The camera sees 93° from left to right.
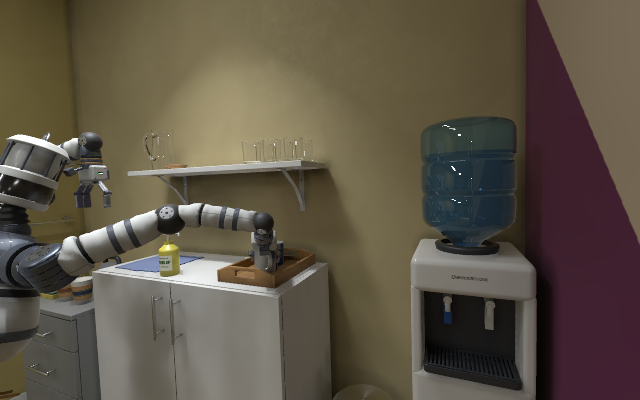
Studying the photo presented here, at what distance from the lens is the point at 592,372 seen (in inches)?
21.98

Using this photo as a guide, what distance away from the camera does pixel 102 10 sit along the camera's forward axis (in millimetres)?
1833

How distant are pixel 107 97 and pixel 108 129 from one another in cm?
19.5

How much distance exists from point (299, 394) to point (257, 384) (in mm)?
172

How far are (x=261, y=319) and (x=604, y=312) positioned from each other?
846 millimetres

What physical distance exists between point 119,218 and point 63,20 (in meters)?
1.318

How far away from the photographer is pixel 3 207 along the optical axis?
2.769ft

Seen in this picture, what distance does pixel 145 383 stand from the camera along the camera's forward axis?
48.50 inches

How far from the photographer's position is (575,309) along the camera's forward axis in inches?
24.86

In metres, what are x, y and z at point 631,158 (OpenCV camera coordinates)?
(0.447, -0.059, 0.433)

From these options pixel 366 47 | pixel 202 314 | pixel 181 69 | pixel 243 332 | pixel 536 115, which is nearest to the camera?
pixel 536 115

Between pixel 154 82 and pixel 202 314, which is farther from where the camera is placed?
pixel 154 82

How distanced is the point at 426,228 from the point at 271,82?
3.105 feet

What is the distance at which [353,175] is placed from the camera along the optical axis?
1280 millimetres

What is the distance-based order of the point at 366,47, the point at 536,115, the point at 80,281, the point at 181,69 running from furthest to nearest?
the point at 181,69, the point at 80,281, the point at 366,47, the point at 536,115

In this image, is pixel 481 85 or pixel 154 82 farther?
pixel 154 82

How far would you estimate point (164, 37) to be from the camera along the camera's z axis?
1.650 m

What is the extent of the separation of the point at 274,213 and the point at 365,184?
0.465 meters

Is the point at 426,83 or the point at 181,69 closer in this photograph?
the point at 426,83

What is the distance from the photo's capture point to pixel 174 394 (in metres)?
1.169

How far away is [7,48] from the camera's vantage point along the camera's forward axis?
5.519 feet

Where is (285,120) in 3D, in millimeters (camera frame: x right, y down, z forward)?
(-159, -366, 1390)

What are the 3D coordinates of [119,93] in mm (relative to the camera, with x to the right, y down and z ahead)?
(-1207, -641, 1820)
